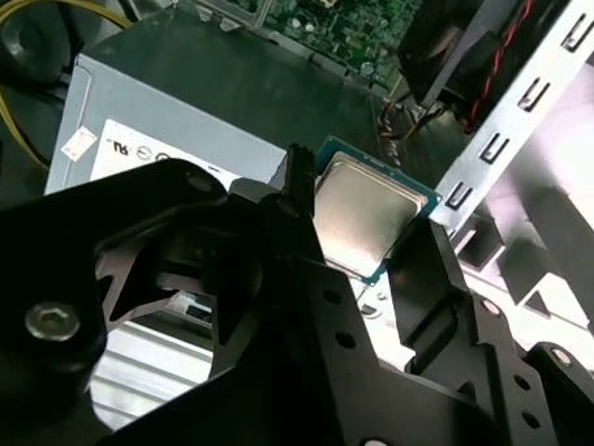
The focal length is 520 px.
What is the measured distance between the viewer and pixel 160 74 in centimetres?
20.9

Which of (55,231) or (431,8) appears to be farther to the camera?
(431,8)

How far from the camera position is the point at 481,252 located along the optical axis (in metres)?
0.36

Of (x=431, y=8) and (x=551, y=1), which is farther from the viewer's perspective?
(x=431, y=8)

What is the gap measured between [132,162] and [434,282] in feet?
0.44

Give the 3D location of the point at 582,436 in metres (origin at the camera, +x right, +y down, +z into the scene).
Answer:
(0.057, 0.043, 0.098)

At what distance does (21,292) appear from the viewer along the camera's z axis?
0.07 metres

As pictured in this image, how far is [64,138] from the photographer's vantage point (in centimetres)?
20.8

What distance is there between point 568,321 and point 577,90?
0.21m

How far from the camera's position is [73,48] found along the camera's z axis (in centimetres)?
34.3

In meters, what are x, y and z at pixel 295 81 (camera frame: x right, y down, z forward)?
(-0.001, -0.077, 0.285)

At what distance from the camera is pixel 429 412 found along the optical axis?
0.08 metres

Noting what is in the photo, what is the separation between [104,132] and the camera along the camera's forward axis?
206 mm

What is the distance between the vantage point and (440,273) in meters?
0.13

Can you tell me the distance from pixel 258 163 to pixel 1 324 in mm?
149

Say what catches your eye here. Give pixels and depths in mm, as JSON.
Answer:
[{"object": "small square silver-topped cpu", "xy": [362, 214], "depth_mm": 154}]

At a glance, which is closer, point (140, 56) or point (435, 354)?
point (435, 354)

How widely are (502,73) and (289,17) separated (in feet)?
0.56
